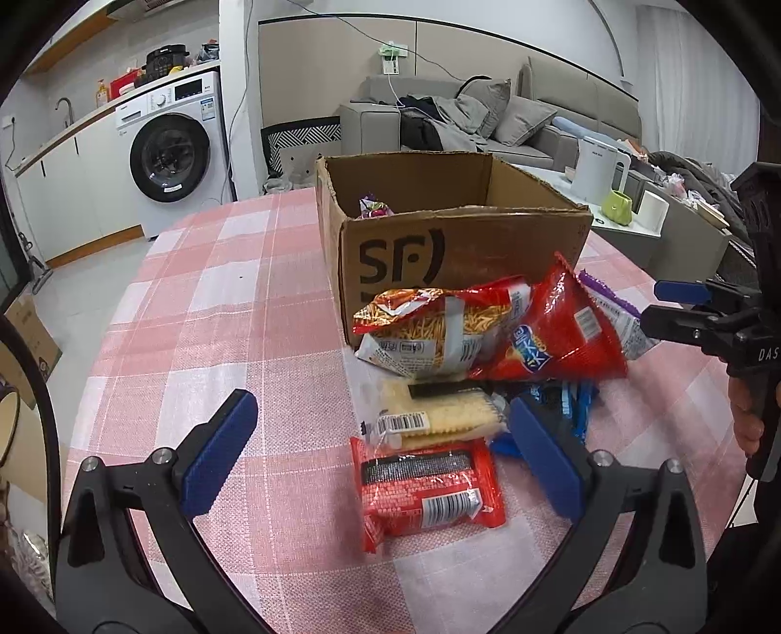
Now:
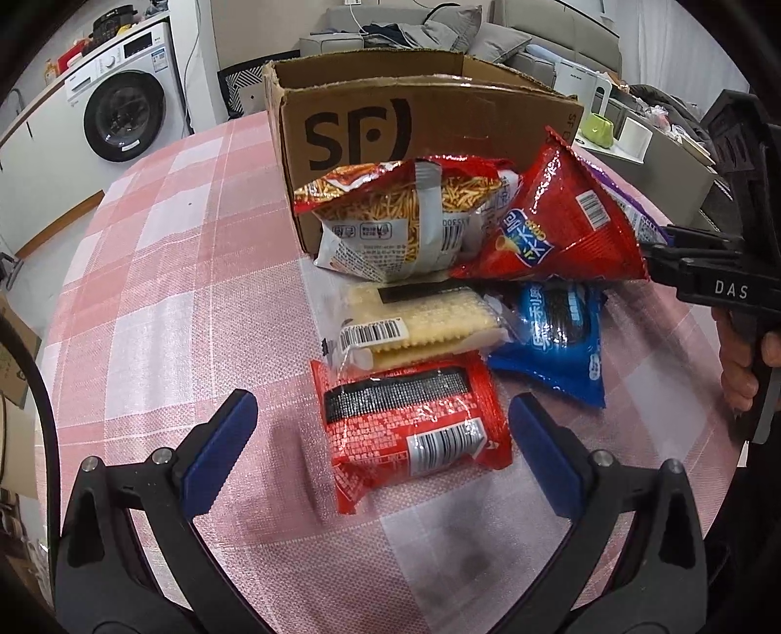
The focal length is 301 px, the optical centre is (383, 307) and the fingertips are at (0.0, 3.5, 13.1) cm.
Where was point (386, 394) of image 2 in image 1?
[410, 467]
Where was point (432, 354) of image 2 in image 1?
[446, 440]
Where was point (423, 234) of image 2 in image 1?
[447, 350]
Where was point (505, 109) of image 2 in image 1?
[523, 231]
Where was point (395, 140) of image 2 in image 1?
[430, 262]
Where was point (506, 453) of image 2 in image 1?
[499, 516]
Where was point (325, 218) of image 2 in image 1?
[375, 335]
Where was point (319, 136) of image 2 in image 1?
[370, 257]
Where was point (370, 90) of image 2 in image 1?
[413, 222]
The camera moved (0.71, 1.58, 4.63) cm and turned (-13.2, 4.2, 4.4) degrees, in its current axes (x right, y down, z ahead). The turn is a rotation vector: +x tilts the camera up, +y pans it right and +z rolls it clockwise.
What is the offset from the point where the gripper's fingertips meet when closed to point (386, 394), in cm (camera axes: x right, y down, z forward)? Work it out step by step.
In image 1: (410, 467)
Lens distortion: too large to triangulate
Depth ~ 12.3 cm
Right of the camera ~ 0.2 cm
Down from the camera ~ 3.7 cm
Offset = (right, down, depth) - fingertips = (0.2, 3.7, 12.3) - (0.0, 3.5, 13.1) = (0.2, 0.2, -0.8) cm
Between the fingers? yes
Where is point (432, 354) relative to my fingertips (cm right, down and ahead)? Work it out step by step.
In image 1: (446, 440)
Lens distortion: small
Without the rotation = (446, 440) rotated by (13.2, -4.2, -4.4) degrees = (426, 359)
Shift in x = 426 - 432 = -6 px, too small to triangulate
Depth ~ 13.3 cm
Right of the camera = (x - centre x) * depth / focal length = (432 - 383) * 13.3 / 301 = 2.2 cm
Down from the camera = (y - centre y) * depth / focal length = (354 - 307) * 13.3 / 301 = 2.1 cm
Offset = (right, down, depth) - fingertips = (2.2, 2.1, 13.3) - (0.0, 3.5, 13.1) = (2.2, -1.4, 0.2) cm
Between the fingers? maybe
